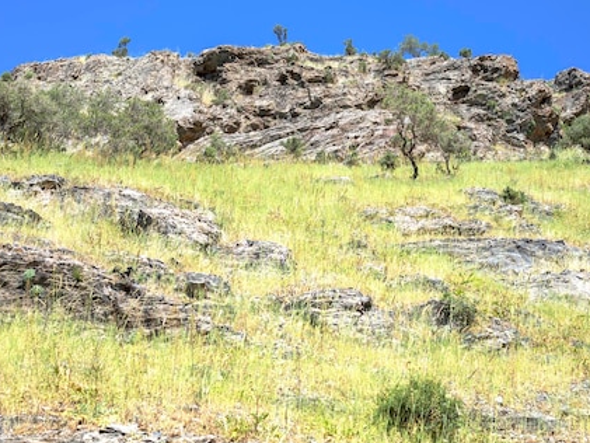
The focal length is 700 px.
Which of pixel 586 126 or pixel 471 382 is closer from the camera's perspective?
pixel 471 382

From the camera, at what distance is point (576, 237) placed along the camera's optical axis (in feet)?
57.7

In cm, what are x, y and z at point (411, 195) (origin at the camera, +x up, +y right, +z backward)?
(79, 353, -2116)

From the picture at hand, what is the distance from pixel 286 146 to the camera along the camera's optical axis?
3186 centimetres

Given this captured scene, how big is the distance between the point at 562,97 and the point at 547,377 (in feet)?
121

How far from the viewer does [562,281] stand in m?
13.3

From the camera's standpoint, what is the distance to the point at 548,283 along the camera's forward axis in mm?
13237

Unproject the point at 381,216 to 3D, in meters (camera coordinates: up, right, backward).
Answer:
(0.13, 2.31, -18.55)

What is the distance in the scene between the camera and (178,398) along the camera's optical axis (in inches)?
229

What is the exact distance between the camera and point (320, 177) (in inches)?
946

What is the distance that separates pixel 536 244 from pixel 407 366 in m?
8.27

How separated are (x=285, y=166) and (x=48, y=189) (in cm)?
1295

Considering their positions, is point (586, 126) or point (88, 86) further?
point (88, 86)

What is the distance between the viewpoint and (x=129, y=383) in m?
6.12

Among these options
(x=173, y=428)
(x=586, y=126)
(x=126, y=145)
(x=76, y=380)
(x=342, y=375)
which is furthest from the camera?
(x=586, y=126)

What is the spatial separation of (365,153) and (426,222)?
1354 centimetres

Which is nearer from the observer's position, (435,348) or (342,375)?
(342,375)

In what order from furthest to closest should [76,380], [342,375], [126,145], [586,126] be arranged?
[586,126]
[126,145]
[342,375]
[76,380]

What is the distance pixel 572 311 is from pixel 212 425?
8371mm

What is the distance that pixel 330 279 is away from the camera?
1225cm

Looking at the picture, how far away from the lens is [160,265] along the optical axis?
1077 cm

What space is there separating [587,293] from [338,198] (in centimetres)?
893

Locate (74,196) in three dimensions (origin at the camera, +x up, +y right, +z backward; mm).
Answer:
(506, -4482, -14591)
